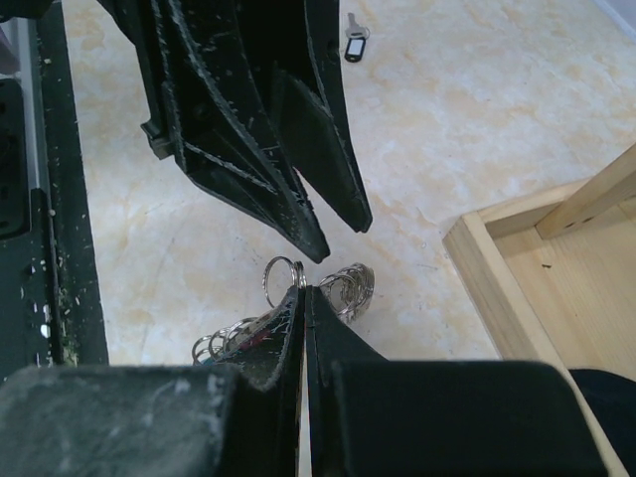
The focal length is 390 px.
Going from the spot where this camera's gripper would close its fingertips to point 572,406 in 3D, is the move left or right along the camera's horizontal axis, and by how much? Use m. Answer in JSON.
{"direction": "right", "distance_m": 0.025}

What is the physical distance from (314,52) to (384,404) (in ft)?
0.499

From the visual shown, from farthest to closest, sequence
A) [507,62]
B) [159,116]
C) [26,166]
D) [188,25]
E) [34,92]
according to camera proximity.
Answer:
[507,62] > [34,92] > [26,166] > [159,116] > [188,25]

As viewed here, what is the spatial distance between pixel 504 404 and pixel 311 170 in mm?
169

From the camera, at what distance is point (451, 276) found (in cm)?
35.8

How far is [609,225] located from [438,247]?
17.8 centimetres

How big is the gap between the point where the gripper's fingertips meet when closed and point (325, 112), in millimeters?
77

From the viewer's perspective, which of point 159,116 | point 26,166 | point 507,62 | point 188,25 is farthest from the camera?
point 507,62

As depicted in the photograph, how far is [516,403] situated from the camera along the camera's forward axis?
0.106 ft

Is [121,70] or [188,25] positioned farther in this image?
[121,70]

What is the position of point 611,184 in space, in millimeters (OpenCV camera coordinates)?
(221, -43, 289)

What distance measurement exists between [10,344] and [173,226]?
15.9cm

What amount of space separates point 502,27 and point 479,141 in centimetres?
20.9

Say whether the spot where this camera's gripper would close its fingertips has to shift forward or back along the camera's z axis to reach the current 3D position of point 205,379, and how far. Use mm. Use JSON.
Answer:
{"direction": "back", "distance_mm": 116}

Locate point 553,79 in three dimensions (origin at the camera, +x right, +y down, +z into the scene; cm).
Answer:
(29.2, -20.1, 47.8)

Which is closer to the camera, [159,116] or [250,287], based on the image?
[159,116]

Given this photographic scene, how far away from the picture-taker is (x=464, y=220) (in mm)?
324

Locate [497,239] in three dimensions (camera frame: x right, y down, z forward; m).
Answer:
(0.171, -0.002, 0.370)

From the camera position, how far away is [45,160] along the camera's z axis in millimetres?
403

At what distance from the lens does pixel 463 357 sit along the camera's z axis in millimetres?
326

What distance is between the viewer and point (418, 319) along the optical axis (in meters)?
0.339

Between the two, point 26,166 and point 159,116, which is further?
point 26,166

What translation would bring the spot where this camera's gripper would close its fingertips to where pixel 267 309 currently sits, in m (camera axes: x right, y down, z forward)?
(-0.040, 0.038, 0.188)

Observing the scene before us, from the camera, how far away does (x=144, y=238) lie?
1.179ft

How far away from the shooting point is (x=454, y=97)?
456 millimetres

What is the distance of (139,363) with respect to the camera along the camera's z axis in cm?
31.2

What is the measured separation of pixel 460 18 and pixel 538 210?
0.329 meters
